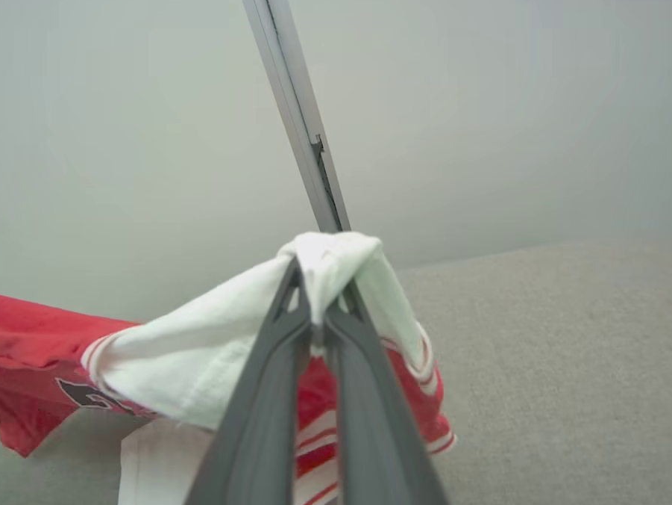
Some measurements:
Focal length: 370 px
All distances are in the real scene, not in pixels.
distance from the spot at column 310, row 214 to the spot at column 505, row 306 is roughly 44.8 centimetres
From the lens, the spot at column 38, row 87 is about 65.7 centimetres away.
Comparing the spot at column 310, row 214 and the spot at column 198, row 19, the smaller distance from the camera belongs to the spot at column 198, row 19.
In camera coordinates, the spot at column 173, row 109 has a depth of 65.5 centimetres.
